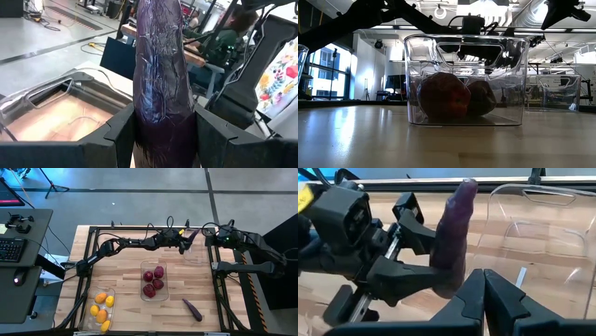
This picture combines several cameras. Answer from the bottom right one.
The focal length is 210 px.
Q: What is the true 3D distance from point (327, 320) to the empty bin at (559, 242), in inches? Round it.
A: 14 inches
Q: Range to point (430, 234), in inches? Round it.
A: 10 inches
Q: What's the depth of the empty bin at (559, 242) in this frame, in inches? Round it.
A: 14 inches
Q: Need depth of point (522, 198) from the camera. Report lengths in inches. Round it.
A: 16 inches
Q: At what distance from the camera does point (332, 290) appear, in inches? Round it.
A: 22 inches
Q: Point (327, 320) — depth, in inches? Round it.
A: 7 inches
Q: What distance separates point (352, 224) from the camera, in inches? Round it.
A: 8 inches
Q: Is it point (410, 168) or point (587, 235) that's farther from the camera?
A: Point (410, 168)
